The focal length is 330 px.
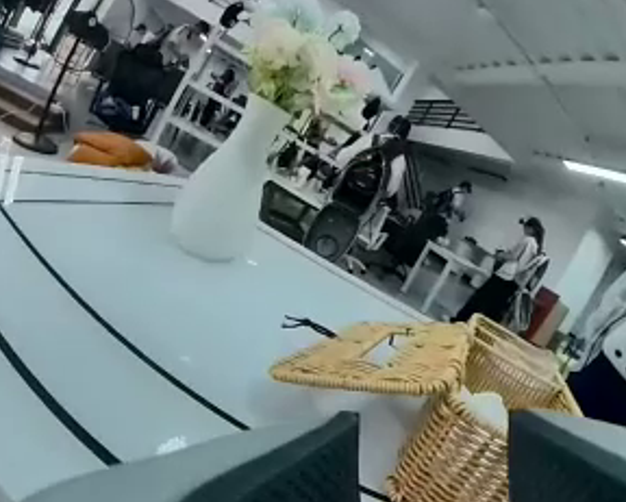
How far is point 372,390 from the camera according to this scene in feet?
0.607

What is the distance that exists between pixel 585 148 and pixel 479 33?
2.079 metres

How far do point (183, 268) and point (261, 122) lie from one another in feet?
0.613

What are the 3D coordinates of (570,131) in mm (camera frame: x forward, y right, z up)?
(3042, 3045, 1563)

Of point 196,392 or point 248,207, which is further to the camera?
point 248,207

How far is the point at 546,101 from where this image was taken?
2863 mm

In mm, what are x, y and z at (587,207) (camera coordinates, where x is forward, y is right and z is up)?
(3658, 3977, 694)

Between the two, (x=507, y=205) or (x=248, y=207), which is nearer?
(x=248, y=207)

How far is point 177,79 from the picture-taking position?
136.81 inches

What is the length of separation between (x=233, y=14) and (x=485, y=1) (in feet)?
7.371

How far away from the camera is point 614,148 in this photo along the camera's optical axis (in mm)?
2640

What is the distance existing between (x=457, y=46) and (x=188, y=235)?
4.007 meters

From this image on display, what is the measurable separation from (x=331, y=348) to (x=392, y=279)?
161.45 inches

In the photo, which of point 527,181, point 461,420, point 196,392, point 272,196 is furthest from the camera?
point 527,181

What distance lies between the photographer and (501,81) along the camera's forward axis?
296.9cm

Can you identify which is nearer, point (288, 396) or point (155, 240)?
point (288, 396)

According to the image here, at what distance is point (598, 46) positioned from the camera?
5.474 feet

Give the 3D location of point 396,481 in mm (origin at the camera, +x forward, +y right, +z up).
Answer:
(192, 46, -158)

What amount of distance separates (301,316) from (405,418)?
0.173 m

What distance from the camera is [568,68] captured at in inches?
81.81

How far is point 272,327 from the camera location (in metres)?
0.354

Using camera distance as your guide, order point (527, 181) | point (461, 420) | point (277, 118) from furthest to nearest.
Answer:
point (527, 181)
point (277, 118)
point (461, 420)

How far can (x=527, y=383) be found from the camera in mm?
285
